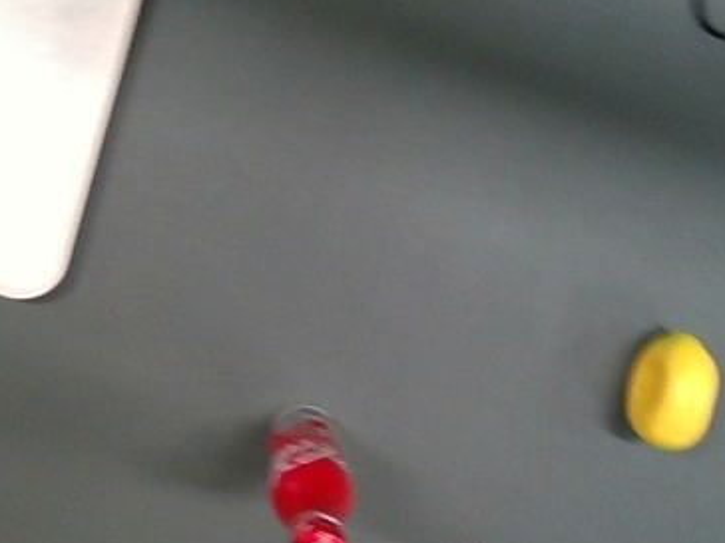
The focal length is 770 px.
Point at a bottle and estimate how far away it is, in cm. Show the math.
Pixel: (307, 492)
Endpoints: (274, 505), (351, 479)
Apparent size = √((351 − 274)² + (505 − 479)²) = 81 px
True size ≈ 5.1 cm
Distance = focal length × true size ÷ apparent size = 770 × 5.1 ÷ 81 = 48.5 cm
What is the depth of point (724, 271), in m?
0.573
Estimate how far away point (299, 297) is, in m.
0.578
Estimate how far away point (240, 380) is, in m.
0.589
